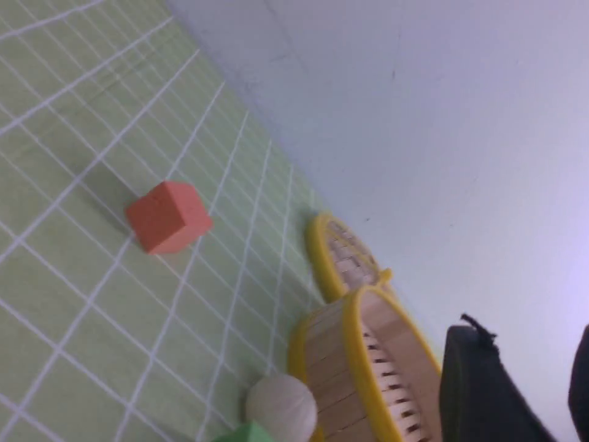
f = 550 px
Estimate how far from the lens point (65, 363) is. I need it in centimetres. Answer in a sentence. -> The range from the camera to point (65, 363) is 25.9 centimetres.
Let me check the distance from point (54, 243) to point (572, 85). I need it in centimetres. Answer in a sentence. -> The 3D distance between point (54, 243) and point (572, 85) comes to 62.7 centimetres.
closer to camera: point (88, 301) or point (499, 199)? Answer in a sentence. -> Depth-wise, of point (88, 301) and point (499, 199), the nearer is point (88, 301).
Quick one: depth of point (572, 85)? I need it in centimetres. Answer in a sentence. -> The camera is separated from point (572, 85) by 67.5 centimetres.
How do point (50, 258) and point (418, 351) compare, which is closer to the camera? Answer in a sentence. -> Of point (50, 258) and point (418, 351), the lower depth value goes to point (50, 258).
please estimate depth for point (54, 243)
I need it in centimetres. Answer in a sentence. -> The depth at point (54, 243) is 29.9 centimetres.
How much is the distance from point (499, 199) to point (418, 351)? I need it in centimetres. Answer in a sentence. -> In the real scene, point (499, 199) and point (418, 351) are separated by 30.2 centimetres, point to point.
